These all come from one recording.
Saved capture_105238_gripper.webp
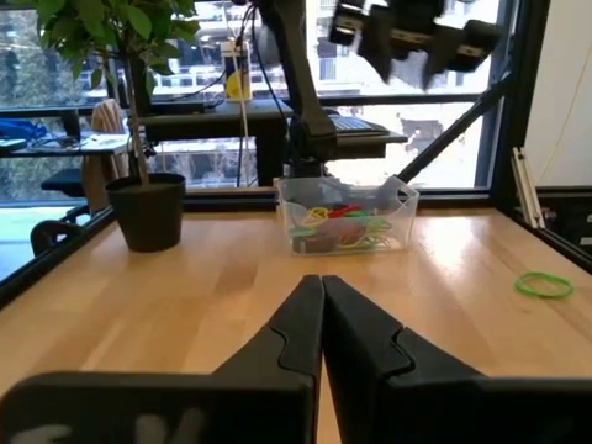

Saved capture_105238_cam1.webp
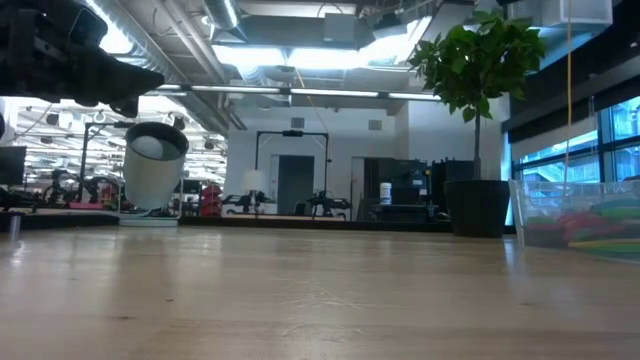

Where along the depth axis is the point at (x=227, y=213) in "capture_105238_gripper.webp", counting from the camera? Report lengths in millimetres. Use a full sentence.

Measured from the camera, the point at (x=227, y=213) in "capture_105238_gripper.webp" is 764 mm away.

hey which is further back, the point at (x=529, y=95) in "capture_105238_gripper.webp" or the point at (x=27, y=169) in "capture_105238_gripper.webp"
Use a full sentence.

Given the point at (x=529, y=95) in "capture_105238_gripper.webp" and the point at (x=27, y=169) in "capture_105238_gripper.webp", the farther one from the lens is the point at (x=27, y=169) in "capture_105238_gripper.webp".

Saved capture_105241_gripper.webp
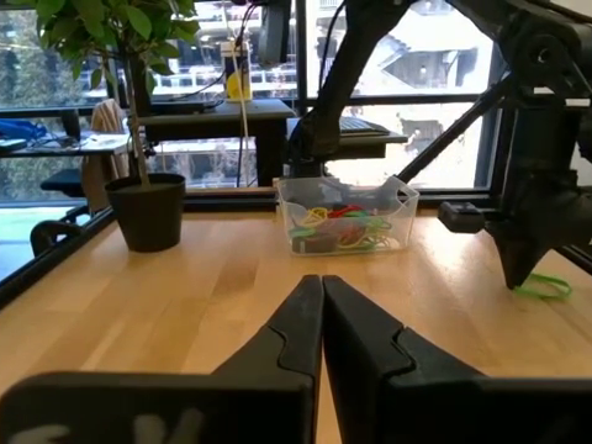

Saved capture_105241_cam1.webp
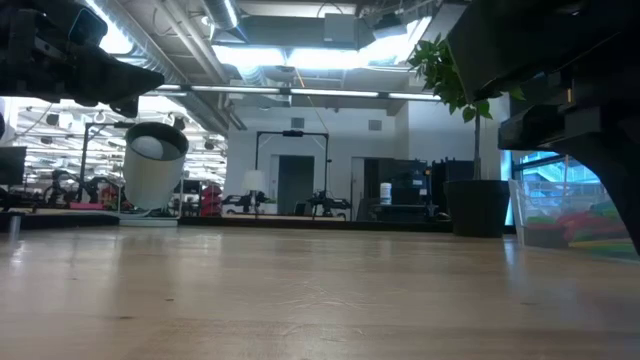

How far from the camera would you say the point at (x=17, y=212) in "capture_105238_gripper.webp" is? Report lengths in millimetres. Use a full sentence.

The camera sees the point at (x=17, y=212) in "capture_105238_gripper.webp" at a depth of 3576 mm.

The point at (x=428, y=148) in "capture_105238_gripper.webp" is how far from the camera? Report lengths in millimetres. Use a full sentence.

The distance from the camera to the point at (x=428, y=148) in "capture_105238_gripper.webp" comes out to 726 mm.

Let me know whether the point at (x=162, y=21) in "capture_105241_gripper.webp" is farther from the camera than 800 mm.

No

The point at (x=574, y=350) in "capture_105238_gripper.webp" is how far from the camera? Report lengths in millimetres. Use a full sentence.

The photo places the point at (x=574, y=350) in "capture_105238_gripper.webp" at a depth of 378 mm.

